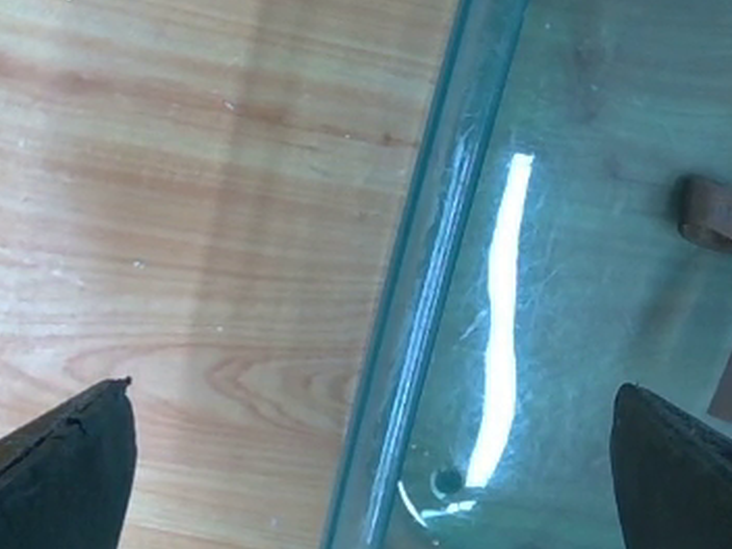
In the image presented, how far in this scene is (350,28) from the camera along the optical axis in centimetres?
27.3

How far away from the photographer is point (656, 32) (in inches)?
11.51

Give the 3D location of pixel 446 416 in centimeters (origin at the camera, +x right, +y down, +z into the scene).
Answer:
(2.7, 4.8, 30.4)

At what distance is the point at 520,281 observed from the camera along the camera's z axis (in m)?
0.30

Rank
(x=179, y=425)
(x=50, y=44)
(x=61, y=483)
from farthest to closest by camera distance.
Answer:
(x=179, y=425) → (x=50, y=44) → (x=61, y=483)

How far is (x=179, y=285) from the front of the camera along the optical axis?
27.7 cm

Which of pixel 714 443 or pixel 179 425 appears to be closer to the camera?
pixel 714 443

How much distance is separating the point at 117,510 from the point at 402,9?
0.610 ft

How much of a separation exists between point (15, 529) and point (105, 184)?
0.596 feet

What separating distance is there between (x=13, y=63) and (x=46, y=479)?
18.1 centimetres

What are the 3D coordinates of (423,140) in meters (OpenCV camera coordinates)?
(0.017, -0.040, 0.273)

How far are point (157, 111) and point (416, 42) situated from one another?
81 mm

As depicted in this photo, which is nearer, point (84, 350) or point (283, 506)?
point (84, 350)

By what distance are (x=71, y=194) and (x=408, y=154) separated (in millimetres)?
102

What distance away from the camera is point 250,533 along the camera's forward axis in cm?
29.8

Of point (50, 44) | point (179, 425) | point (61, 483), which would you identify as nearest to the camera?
point (61, 483)

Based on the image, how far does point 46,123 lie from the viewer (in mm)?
261

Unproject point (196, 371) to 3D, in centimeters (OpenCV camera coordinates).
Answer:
(-5.3, 3.1, 28.4)

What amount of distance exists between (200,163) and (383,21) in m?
0.07

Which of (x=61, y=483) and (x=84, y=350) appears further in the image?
(x=84, y=350)

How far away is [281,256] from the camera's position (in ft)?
0.93

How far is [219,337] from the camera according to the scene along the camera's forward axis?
28.3 centimetres

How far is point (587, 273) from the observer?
11.97 inches
